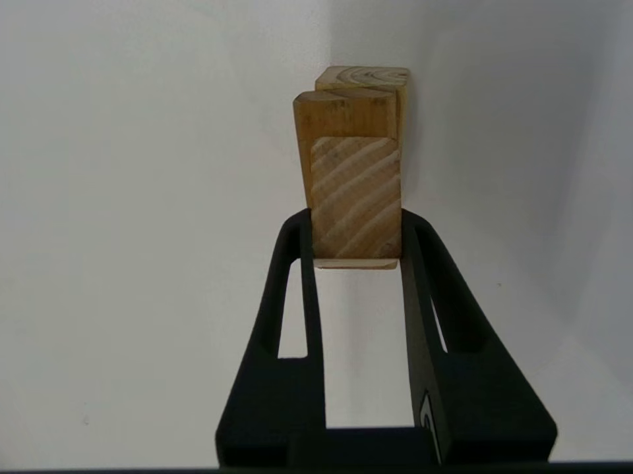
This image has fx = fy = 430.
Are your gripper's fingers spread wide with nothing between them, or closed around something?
My fingers are closed around something.
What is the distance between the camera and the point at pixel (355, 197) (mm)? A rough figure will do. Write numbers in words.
One hundred sixteen millimetres.
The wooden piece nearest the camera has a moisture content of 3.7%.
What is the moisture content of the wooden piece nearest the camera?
Its moisture content is 3.7%.
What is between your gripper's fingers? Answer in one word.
Block
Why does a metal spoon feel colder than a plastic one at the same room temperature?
Metal conducts heat away from your skin faster than plastic does.
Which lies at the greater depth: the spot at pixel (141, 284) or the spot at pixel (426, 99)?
The spot at pixel (141, 284).
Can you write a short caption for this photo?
A black two-fingered gripper sits over a small group of wooden pieces on a pale surface.
